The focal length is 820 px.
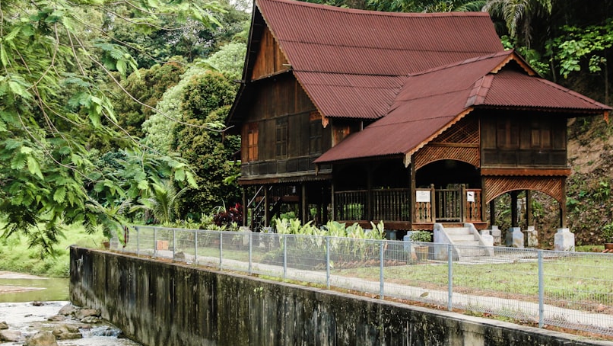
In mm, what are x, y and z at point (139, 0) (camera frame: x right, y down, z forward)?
(-2320, -2393, 11360)

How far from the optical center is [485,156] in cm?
2315

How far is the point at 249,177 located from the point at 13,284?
1475cm

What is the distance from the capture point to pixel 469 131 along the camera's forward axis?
2307 cm

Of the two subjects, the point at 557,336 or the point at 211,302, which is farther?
the point at 211,302

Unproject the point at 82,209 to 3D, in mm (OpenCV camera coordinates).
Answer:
(-3080, 497, 11281)

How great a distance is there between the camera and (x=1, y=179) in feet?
40.8

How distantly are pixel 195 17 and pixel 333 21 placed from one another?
1962 cm

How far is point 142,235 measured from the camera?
2635cm

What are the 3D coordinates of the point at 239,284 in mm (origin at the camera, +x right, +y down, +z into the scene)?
(-1420, 2350, 17355)

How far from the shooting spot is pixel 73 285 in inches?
1318

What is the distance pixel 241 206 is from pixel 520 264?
22.1 metres

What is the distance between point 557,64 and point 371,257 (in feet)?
79.5

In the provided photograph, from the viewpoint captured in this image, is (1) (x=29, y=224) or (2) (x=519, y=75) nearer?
(1) (x=29, y=224)

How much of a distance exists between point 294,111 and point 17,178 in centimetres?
1862

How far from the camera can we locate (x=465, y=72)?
2498 centimetres

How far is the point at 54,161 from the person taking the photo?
1099 centimetres

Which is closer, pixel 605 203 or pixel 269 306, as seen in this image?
pixel 269 306

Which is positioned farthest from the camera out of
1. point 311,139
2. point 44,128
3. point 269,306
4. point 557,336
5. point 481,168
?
point 311,139

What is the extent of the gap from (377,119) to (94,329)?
11.2m

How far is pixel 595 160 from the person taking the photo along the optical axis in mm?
30634

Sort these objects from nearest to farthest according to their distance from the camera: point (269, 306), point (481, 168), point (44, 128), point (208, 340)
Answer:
1. point (44, 128)
2. point (269, 306)
3. point (208, 340)
4. point (481, 168)

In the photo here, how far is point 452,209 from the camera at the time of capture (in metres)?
23.2
